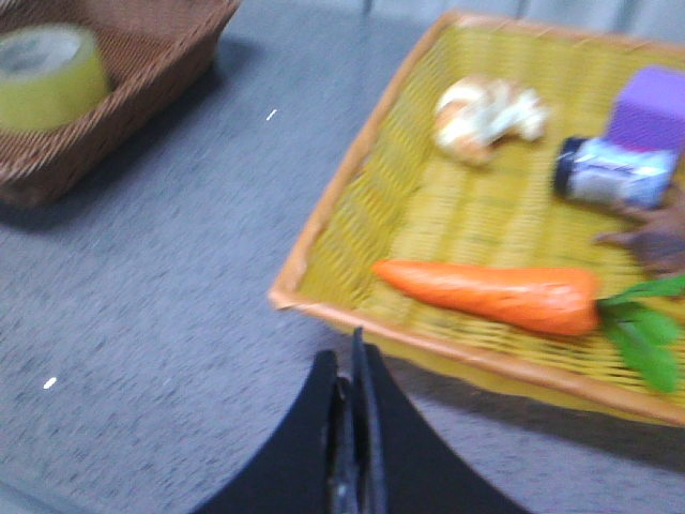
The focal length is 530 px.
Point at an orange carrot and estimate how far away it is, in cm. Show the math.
Position in the image: (552, 300)
Edges: (408, 294), (595, 302)
Size in the image = √((595 − 408)² + (302 − 294)²) = 187 px
Actual size ≈ 11.2 cm
Distance from the camera = focal length × actual size ÷ size in the image = 530 × 11.2 ÷ 187 = 31.7 cm
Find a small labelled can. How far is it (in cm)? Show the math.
Position in the image: (597, 171)
Edges: (609, 203), (619, 145)
Size in the image = √((619 − 609)² + (203 − 145)²) = 59 px
Actual size ≈ 4.4 cm
Distance from the camera = focal length × actual size ÷ size in the image = 530 × 4.4 ÷ 59 = 39.5 cm
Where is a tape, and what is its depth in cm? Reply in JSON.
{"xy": [54, 77], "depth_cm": 47.2}
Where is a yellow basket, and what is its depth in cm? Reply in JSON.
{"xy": [398, 200], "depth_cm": 42.8}
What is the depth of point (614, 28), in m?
0.611
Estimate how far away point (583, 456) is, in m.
0.300
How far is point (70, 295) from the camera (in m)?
0.382
